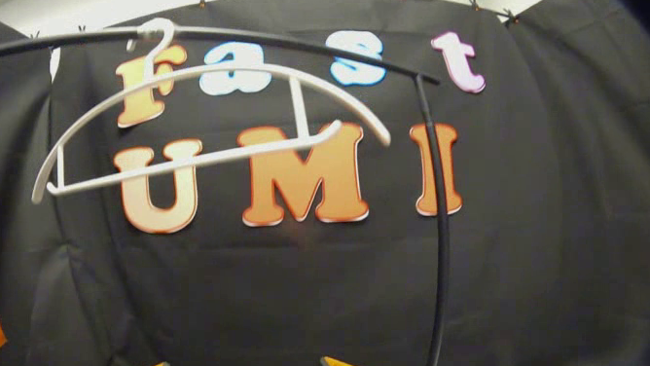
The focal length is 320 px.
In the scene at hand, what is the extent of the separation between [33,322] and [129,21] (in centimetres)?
141.5

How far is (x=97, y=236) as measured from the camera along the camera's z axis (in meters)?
0.876

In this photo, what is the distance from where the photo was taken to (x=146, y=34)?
265mm

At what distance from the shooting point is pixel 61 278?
0.735 m

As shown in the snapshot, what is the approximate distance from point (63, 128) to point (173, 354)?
1065 millimetres

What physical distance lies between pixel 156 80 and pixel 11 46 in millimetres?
196

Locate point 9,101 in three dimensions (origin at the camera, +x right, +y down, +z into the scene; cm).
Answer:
(-109.0, -41.1, 65.7)

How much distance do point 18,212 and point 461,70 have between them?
1.668m

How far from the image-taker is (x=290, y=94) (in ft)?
3.342

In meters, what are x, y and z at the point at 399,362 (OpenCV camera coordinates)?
(0.281, 0.618, 0.824)

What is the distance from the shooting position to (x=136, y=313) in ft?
2.790

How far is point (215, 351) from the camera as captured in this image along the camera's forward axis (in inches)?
32.31

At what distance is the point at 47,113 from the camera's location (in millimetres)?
849

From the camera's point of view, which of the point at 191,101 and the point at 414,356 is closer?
the point at 414,356

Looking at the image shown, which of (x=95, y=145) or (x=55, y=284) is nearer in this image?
(x=55, y=284)

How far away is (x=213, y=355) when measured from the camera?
0.817 metres

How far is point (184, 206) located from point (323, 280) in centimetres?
51.1

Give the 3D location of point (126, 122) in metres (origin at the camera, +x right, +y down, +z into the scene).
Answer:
(-0.698, -0.279, 0.952)

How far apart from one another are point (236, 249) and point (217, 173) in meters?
0.280

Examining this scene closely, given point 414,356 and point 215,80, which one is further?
point 215,80

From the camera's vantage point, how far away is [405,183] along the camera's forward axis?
948mm
